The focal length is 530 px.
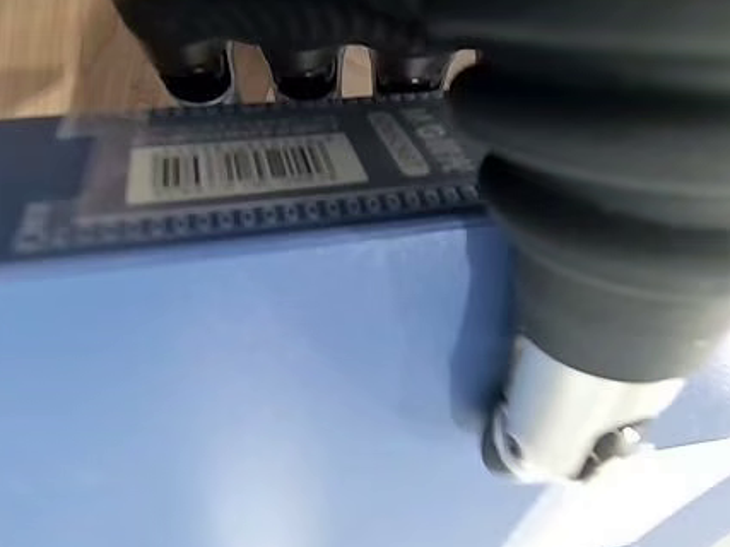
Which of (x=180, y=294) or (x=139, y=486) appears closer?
(x=180, y=294)

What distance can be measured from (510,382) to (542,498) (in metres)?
0.066

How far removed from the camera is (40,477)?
8.3 centimetres

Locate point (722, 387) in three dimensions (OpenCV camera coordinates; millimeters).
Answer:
(85, 27, 128)

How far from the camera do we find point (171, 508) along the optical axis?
0.318 ft

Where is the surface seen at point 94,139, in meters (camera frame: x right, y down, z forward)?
(-0.043, -0.021, 0.089)

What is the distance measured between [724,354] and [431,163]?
81mm

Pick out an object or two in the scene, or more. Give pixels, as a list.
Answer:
- blue cover (141, 462)

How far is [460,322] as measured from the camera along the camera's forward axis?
3.52 inches

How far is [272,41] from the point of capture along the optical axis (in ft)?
0.268

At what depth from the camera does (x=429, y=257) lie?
82mm

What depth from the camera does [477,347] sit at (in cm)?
9.4

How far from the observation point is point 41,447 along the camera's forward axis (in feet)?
0.263

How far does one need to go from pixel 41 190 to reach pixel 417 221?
54mm

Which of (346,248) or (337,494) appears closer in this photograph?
(346,248)

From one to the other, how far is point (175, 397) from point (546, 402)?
0.061 metres

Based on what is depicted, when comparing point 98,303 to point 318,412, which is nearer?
point 98,303

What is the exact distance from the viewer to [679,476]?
157 mm
